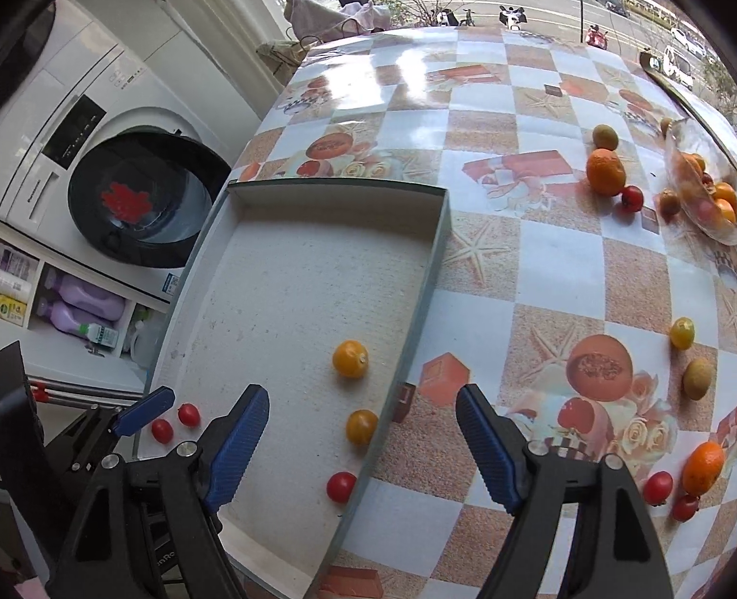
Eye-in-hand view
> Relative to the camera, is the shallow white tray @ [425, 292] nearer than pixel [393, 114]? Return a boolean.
true
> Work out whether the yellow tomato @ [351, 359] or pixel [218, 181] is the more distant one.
The more distant is pixel [218, 181].
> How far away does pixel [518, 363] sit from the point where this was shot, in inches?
Approximately 6.2 inches.
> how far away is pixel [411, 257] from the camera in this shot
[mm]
Approximately 199 millimeters.
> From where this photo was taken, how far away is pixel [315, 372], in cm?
Looks like 19.1 centimeters.
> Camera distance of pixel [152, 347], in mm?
Maybe 773 millimeters.
